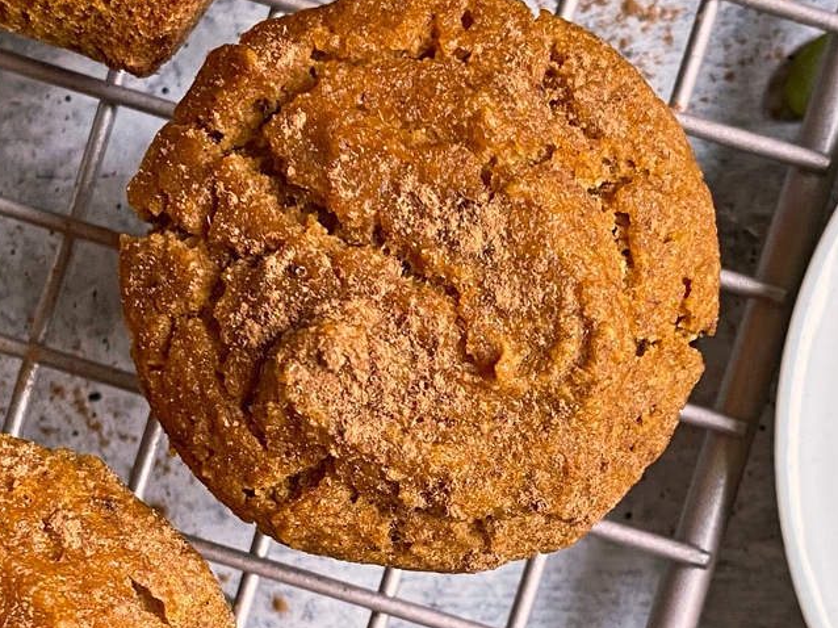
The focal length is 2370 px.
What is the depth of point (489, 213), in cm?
28.2
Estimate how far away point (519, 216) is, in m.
0.282
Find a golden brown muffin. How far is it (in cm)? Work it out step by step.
Location: (422, 276)
Edge pixels: (124, 276), (716, 281)
Size in the image = √((716 − 124)² + (281 − 276)²) = 592 px
Actual size ≈ 7.2 cm
Depth = focal length × actual size / size in the image = 2370 × 7.2 / 592 = 28.8 cm
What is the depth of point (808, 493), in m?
0.327
